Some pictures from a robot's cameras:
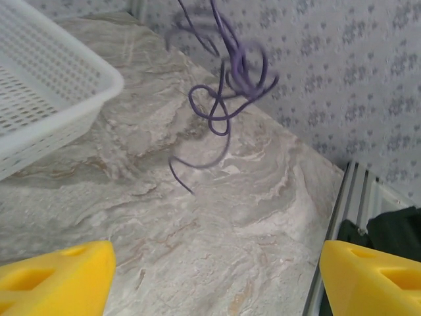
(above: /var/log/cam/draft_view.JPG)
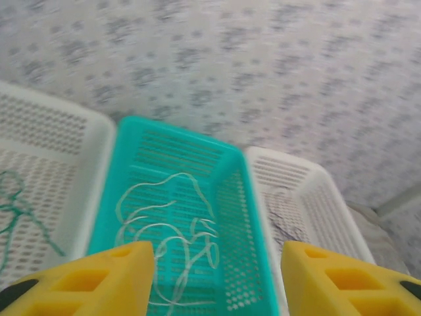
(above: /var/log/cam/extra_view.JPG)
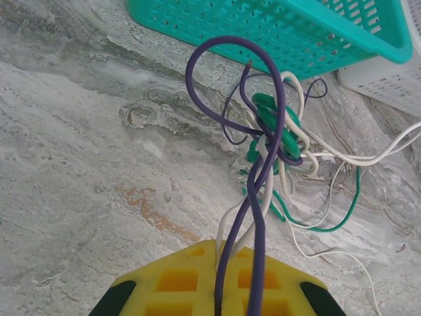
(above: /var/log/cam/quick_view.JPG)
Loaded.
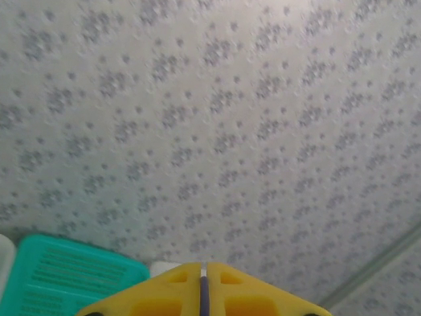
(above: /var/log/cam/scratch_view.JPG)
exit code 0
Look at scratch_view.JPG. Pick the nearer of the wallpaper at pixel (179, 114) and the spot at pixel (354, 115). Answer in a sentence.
Checking the wallpaper at pixel (179, 114) against the spot at pixel (354, 115), the one with less depth is the wallpaper at pixel (179, 114).
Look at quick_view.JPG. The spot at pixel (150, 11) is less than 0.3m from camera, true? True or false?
true
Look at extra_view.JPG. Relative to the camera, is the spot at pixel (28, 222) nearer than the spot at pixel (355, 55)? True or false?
true
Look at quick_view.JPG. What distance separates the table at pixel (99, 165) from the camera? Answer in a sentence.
From the lens, the table at pixel (99, 165) is about 0.175m away.
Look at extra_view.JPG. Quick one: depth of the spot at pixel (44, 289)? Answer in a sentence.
The spot at pixel (44, 289) appears at a camera distance of 0.061m.
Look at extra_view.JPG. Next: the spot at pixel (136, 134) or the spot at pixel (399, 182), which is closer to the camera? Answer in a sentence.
Between the spot at pixel (399, 182) and the spot at pixel (136, 134), the nearer to the camera turns out to be the spot at pixel (136, 134).
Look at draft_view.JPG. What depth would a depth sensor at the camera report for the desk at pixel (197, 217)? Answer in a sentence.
Along the camera's viewing axis, the desk at pixel (197, 217) is 0.380m out.
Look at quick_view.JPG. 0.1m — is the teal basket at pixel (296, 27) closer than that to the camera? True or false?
false
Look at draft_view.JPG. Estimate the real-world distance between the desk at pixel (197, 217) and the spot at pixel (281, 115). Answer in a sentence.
The 3D distance between the desk at pixel (197, 217) and the spot at pixel (281, 115) comes to 0.421m.
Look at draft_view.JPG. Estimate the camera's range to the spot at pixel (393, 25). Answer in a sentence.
Measured from the camera, the spot at pixel (393, 25) is 0.482m away.
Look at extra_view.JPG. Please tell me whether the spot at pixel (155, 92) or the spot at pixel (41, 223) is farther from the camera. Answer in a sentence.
Of the spot at pixel (155, 92) and the spot at pixel (41, 223), the one farther from the camera is the spot at pixel (155, 92).
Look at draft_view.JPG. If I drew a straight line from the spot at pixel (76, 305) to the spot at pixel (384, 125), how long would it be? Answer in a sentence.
The vector from the spot at pixel (76, 305) to the spot at pixel (384, 125) has a length of 0.665m.
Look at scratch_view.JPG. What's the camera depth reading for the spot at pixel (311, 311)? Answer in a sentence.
The camera depth at the spot at pixel (311, 311) is 0.065m.
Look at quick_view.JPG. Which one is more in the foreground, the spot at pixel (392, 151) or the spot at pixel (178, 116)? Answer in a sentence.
For the spot at pixel (392, 151) versus the spot at pixel (178, 116), closer to the camera is the spot at pixel (178, 116).
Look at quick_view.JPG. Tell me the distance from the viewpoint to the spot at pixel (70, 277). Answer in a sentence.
From the lens, the spot at pixel (70, 277) is about 0.150m away.
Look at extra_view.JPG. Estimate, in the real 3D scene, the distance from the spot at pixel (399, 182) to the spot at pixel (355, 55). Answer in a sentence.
The segment joining the spot at pixel (399, 182) and the spot at pixel (355, 55) has a length of 0.541m.
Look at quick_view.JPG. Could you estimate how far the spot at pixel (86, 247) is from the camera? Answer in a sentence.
In camera coordinates, the spot at pixel (86, 247) has a depth of 0.158m.
